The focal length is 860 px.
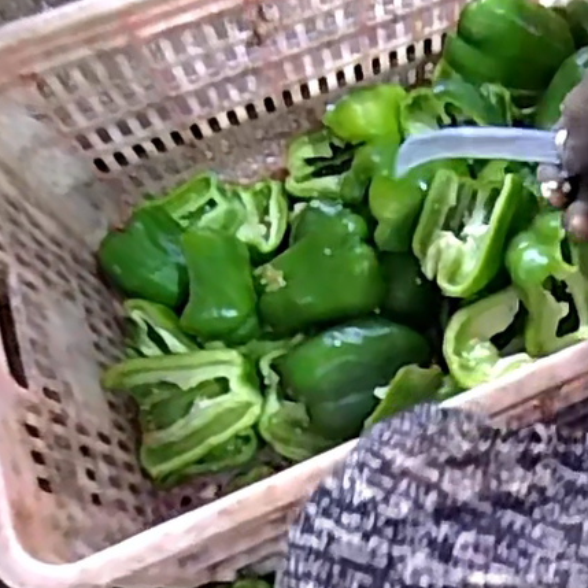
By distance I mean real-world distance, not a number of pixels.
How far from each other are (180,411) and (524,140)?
376mm

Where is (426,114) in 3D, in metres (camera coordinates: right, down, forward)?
(0.111, -0.150, 0.696)

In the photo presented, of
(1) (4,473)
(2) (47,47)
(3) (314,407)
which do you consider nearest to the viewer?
(1) (4,473)

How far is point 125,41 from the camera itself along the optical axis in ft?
1.970

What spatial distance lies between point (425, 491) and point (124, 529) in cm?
39.9

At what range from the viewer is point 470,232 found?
62.9cm

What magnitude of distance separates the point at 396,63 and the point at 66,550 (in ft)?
1.463

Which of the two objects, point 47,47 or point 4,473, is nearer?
point 4,473

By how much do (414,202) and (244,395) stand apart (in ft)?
0.653

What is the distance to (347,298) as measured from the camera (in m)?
0.665

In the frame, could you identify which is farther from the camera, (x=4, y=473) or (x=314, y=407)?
(x=314, y=407)

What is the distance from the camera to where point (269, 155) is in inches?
31.63

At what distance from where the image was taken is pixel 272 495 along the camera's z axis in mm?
453

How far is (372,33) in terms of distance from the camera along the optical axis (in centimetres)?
67.6

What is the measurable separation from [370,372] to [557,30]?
1.047 ft

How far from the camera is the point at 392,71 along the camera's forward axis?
0.732 metres

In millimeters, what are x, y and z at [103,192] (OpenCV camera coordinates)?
(-158, -89, 756)

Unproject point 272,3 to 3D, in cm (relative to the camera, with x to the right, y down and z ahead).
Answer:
(-1.6, -21.0, 60.6)

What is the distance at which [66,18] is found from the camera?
0.568 m

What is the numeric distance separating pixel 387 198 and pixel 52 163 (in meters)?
0.265

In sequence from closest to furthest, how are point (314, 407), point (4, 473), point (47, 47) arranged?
point (4, 473) < point (47, 47) < point (314, 407)

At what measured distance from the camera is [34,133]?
26.03 inches
